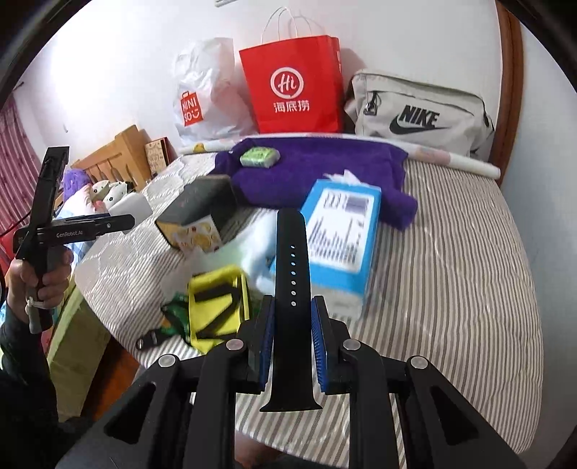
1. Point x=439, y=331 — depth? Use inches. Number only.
7.4
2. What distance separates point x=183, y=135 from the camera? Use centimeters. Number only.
58.3
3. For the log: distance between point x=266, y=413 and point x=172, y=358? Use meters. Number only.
0.159
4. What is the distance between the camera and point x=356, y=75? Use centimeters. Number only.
39.6
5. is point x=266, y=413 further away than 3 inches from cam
Yep
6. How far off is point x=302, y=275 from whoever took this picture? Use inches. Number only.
4.9
